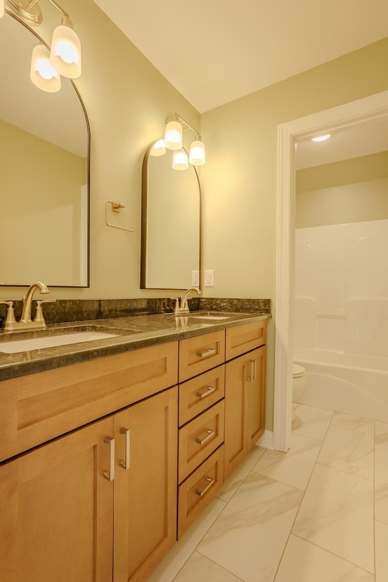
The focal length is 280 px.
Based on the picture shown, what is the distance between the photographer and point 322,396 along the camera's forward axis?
97.0 inches

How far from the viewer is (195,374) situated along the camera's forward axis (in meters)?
1.08

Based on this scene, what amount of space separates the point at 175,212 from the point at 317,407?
2.06 metres

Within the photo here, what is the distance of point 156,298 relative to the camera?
1743 millimetres

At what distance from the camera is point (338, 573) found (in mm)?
988

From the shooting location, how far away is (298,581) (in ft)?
3.13

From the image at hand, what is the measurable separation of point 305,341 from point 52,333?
2761mm

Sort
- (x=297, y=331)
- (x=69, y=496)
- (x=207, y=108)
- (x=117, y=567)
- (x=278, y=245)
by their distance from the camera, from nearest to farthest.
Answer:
(x=69, y=496) → (x=117, y=567) → (x=278, y=245) → (x=207, y=108) → (x=297, y=331)

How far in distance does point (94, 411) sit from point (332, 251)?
9.80 feet

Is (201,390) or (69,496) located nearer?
(69,496)

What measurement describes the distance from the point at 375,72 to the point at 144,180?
1.41 metres

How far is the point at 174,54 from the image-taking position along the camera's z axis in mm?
1673

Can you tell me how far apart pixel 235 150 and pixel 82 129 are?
1.13m

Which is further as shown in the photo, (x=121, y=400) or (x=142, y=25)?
(x=142, y=25)

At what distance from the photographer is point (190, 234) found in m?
2.04

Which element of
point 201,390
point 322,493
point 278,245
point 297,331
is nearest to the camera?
point 201,390

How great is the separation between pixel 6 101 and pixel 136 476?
1.36m

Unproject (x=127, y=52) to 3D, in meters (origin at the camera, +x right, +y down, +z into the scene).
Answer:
(-0.37, -1.32, 1.56)

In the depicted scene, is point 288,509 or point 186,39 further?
point 186,39

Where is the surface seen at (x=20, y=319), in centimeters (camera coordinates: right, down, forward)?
(-64, 11, 102)

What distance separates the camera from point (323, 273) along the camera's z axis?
3.05 metres

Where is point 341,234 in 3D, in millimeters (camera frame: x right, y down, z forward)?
(1551, -596, 2963)

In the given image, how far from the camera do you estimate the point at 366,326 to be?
277cm
